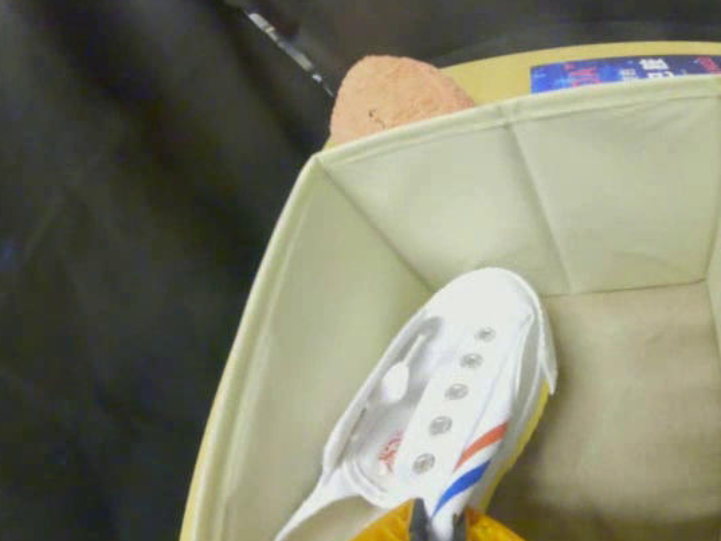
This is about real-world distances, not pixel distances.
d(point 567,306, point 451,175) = 12.0cm.
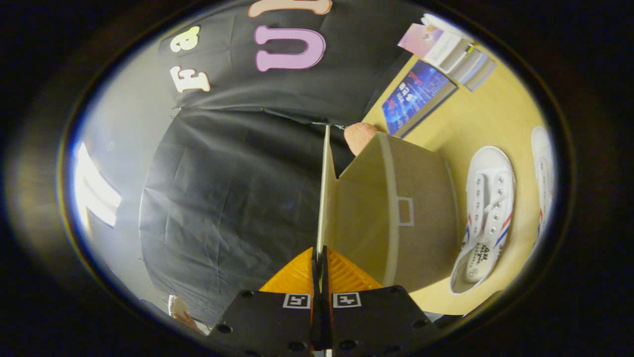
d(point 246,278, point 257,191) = 49.8cm.
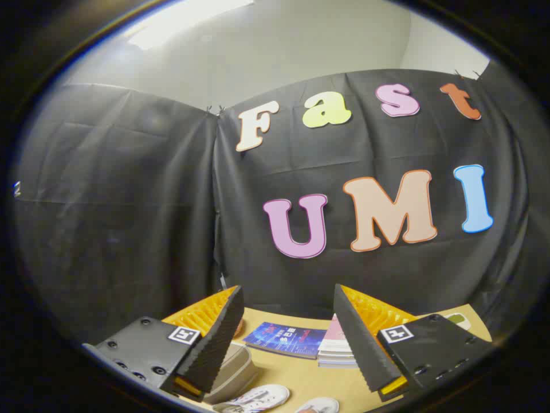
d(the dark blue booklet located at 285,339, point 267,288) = 40.5cm.
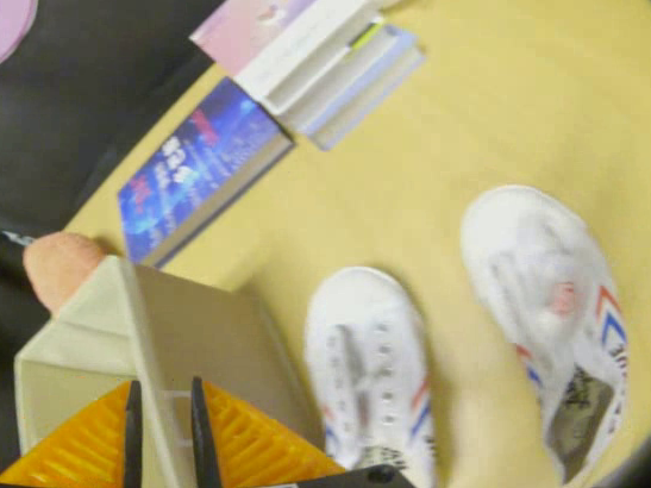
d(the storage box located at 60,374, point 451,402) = 36.1cm.
